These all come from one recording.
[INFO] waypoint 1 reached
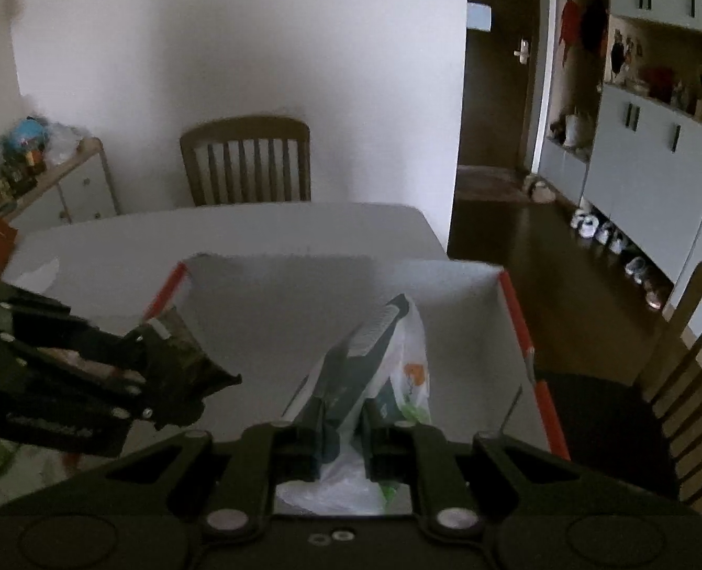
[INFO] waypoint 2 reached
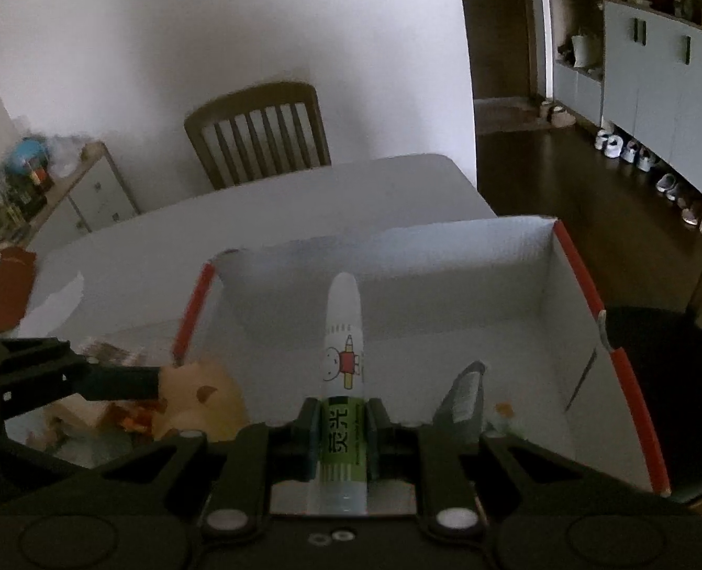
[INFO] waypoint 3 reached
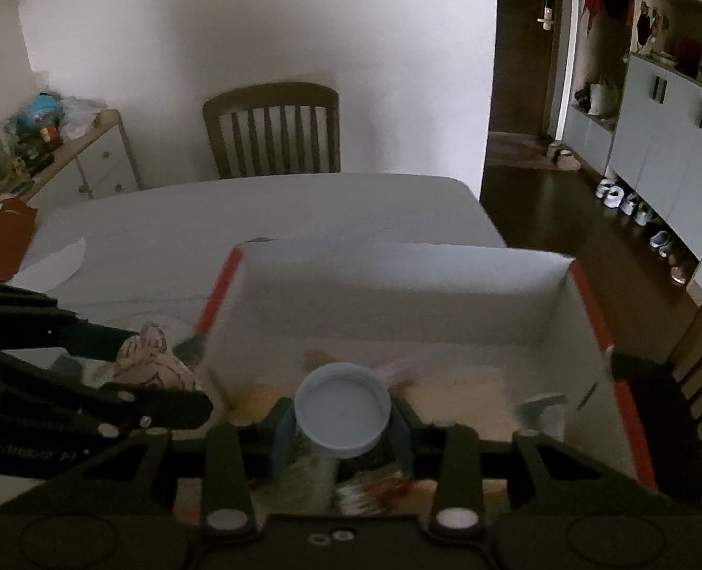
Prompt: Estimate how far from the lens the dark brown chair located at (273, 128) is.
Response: Roughly 47.2 inches

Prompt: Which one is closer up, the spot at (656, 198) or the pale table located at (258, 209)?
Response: The pale table located at (258, 209)

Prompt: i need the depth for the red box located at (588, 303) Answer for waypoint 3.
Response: Roughly 9.6 inches

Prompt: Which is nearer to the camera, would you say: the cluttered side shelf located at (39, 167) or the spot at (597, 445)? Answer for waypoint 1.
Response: The spot at (597, 445)

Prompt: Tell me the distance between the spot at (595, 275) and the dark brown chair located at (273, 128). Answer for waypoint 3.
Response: Roughly 59.1 inches

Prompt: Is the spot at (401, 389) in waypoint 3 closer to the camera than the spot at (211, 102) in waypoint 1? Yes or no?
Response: Yes

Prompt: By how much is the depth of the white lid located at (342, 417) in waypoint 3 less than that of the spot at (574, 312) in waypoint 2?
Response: 3.7 inches

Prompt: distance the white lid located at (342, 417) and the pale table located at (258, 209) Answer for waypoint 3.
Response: Roughly 18.1 inches

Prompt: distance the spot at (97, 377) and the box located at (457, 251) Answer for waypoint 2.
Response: Roughly 9.8 inches

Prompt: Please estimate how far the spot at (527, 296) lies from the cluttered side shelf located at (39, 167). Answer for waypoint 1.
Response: Roughly 80.6 inches

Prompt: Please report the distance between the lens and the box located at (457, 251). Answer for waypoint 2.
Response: Roughly 11.2 inches

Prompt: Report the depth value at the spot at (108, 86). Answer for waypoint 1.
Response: Roughly 40.5 inches

